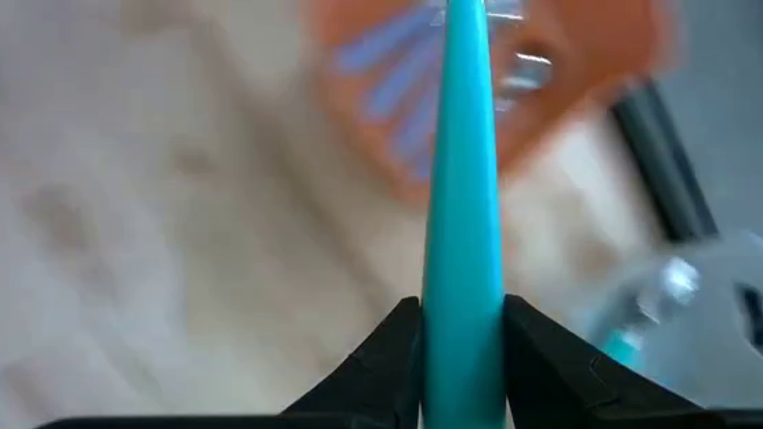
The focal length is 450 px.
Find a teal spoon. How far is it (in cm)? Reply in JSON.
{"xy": [462, 208], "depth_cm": 10.2}
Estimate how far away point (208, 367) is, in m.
0.244
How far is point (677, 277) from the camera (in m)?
0.324
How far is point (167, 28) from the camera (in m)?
0.241
